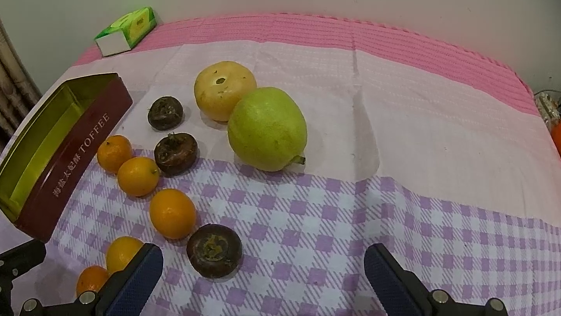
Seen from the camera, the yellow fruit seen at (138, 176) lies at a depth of 18.7 cm.
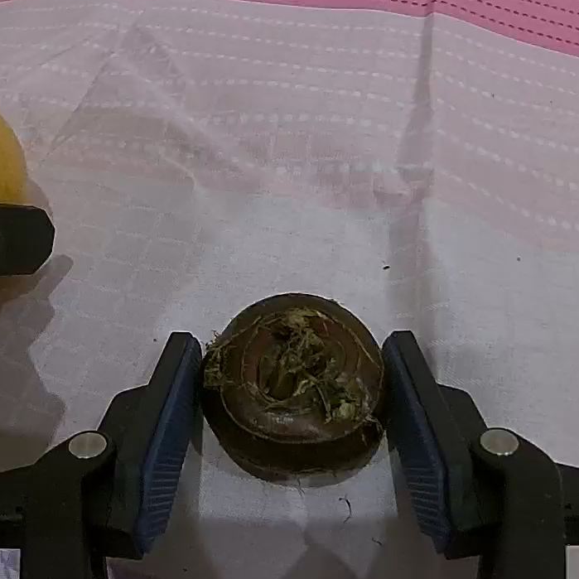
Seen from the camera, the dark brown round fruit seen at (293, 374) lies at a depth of 10.1 cm.
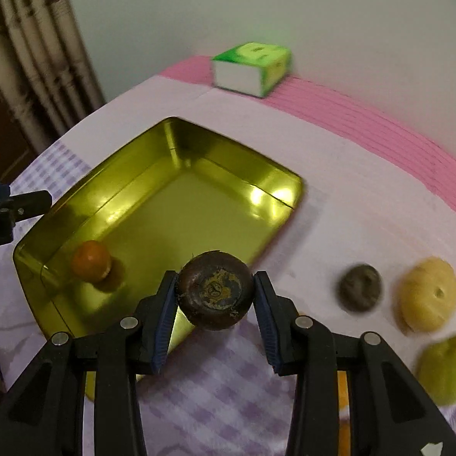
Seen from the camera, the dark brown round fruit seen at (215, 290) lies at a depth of 10.3 cm.
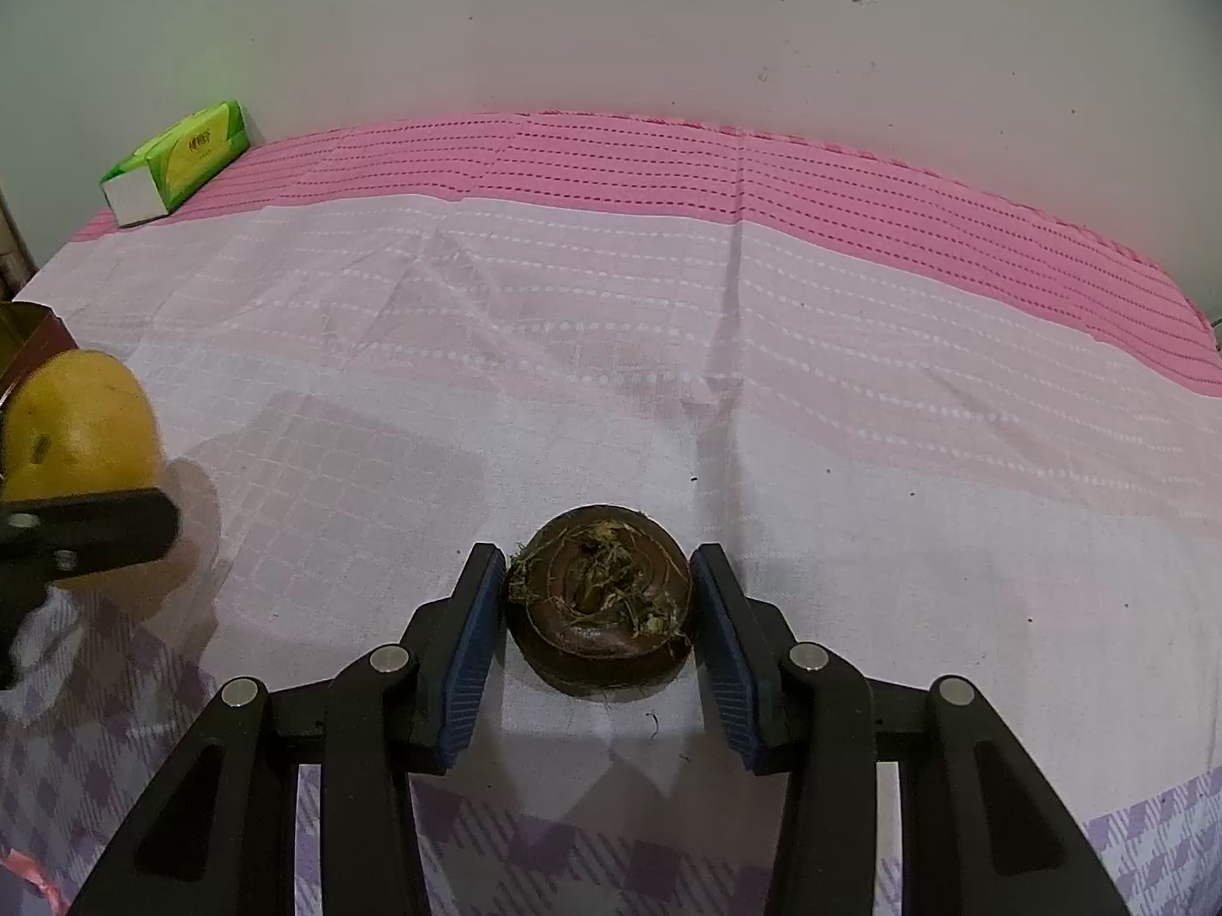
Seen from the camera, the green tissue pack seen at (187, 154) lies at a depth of 30.5 cm.
